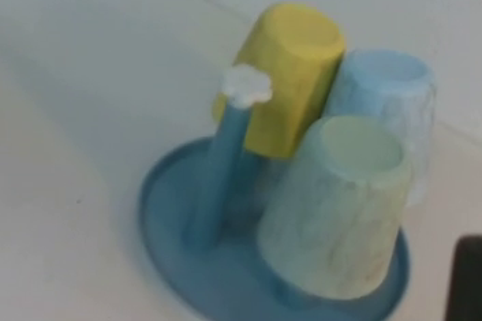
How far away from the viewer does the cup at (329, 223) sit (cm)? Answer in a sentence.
From where the picture was taken, the cup at (329, 223) is about 43.3 cm away.
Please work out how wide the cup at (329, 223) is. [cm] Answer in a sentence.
The estimated width of the cup at (329, 223) is 6.6 cm.
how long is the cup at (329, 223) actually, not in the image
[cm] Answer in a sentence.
The span of the cup at (329, 223) along its longest direction is 10.1 cm.
